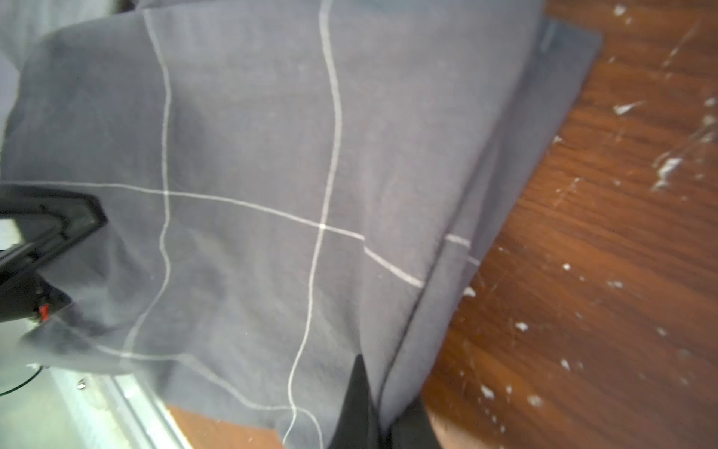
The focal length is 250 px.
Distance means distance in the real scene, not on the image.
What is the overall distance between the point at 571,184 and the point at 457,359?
76 millimetres

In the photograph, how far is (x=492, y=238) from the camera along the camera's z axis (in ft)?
0.33

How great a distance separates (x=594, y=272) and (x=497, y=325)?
3.7cm

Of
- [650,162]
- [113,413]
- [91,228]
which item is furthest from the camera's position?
[113,413]

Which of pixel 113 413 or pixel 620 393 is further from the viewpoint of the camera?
pixel 113 413

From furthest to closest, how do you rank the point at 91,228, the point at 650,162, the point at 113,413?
the point at 113,413
the point at 91,228
the point at 650,162

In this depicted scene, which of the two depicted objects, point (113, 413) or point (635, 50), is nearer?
point (635, 50)

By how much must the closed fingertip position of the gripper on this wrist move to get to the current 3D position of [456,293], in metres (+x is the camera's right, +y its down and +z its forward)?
(0.035, -0.026, 0.001)

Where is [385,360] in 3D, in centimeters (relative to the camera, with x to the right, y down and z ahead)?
(0.7, 4.2, 8.3)

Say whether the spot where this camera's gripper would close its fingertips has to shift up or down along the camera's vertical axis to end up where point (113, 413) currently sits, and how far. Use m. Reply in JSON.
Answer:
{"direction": "down", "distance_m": 0.115}

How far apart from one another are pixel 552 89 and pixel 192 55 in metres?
0.14

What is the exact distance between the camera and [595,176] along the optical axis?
88 mm

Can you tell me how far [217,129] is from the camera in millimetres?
104

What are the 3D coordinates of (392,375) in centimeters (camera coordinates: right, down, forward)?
(0.9, 4.2, 7.5)

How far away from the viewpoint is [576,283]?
89 millimetres

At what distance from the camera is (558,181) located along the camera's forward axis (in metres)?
0.09

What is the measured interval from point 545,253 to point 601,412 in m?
0.05

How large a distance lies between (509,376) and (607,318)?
0.126 feet

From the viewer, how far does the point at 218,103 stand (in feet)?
0.33

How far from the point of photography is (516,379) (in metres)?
0.10

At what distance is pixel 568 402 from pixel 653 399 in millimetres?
23

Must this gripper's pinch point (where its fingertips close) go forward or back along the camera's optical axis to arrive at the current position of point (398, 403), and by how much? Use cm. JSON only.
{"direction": "back", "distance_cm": 2.7}

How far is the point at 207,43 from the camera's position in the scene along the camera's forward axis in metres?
0.10

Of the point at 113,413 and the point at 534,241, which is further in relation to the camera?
the point at 113,413

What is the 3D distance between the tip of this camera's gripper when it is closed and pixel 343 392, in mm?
32

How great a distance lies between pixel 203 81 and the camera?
102 mm

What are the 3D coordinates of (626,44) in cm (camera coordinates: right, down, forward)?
(9.0, -5.7, 8.5)
